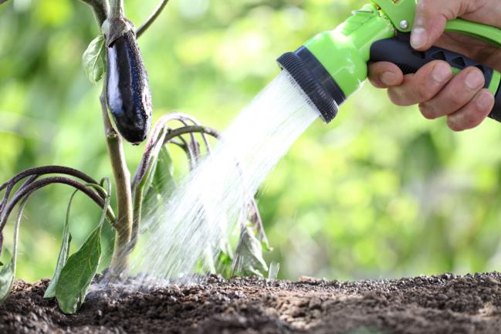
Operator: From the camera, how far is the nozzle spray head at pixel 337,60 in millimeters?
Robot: Around 1206 mm
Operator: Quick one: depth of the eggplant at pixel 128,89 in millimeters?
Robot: Around 1091 mm
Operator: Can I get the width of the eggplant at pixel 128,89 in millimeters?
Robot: Around 41 mm
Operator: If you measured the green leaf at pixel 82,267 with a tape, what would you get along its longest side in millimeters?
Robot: Around 137 mm
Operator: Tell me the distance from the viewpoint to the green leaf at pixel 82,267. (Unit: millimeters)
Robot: Around 1149 mm
